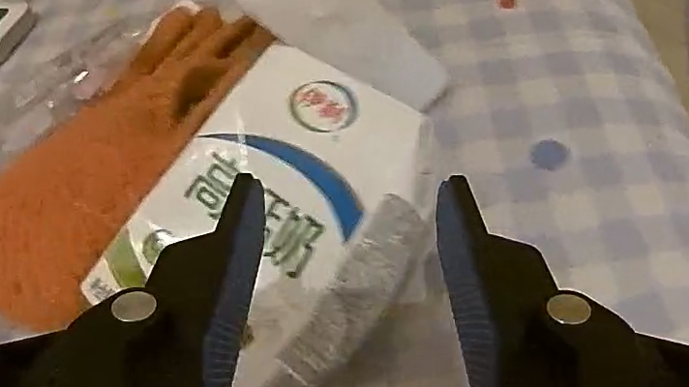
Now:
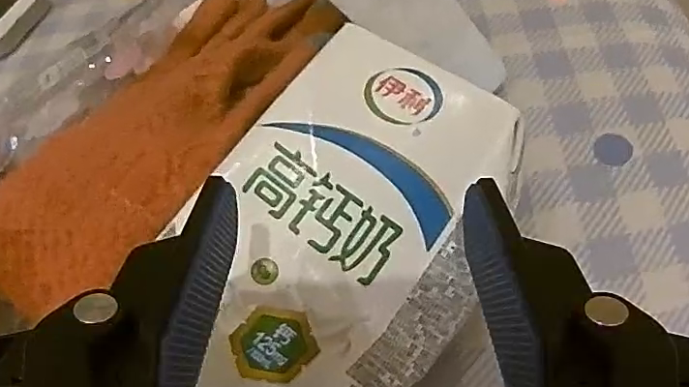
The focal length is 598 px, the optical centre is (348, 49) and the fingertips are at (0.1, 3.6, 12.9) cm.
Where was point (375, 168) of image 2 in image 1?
[300, 172]
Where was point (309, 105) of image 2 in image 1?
[240, 117]
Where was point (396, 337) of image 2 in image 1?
[320, 325]
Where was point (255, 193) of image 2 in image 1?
[197, 198]
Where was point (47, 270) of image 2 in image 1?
[18, 272]
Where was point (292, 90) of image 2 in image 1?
[226, 104]
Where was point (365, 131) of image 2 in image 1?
[290, 139]
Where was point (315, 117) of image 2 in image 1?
[246, 128]
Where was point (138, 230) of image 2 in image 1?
[100, 235]
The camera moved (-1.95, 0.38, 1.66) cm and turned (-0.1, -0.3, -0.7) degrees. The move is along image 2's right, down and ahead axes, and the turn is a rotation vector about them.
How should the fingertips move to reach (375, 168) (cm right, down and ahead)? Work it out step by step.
Match in image 1: (300, 172)
Lens distortion: small
Without the rotation = (300, 172) rotated by (0.1, 0.3, 0.7) degrees = (302, 170)
Disparity in x = 302 - 375 = -73 px
Pixels from centre = 302 - 348 = -46 px
Depth = (focal length * move right - pixels from centre * move ahead) / disparity = (598 * (-1.95) - (-46) * 1.66) / (-73) = (-1166.1 - (-76.36)) / (-73) = -1089.74 / (-73) = 14.9 cm
Right of the camera = (x - centre x) * depth / focal length = (375 - 348) * 14.9 / 598 = 0.7 cm
Down from the camera = (y - centre y) * depth / focal length = (168 - 49) * 14.9 / 598 = 3.0 cm
From the fingertips = (right, down, depth) - fingertips = (0.7, 3.0, 14.9) - (0.1, 3.6, 12.9) = (0.6, -0.6, 2.0) cm
Between the fingers? no
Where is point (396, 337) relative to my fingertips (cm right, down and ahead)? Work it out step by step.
Match in image 1: (320, 325)
Lens distortion: too large to triangulate
Depth by eye ≈ 13.5 cm
Right of the camera ≈ 1.2 cm
Down from the camera ≈ 7.1 cm
From the fingertips = (right, down, depth) - fingertips = (1.2, 7.1, 13.5) - (0.1, 3.6, 12.9) = (1.1, 3.5, 0.6) cm
Between the fingers? no
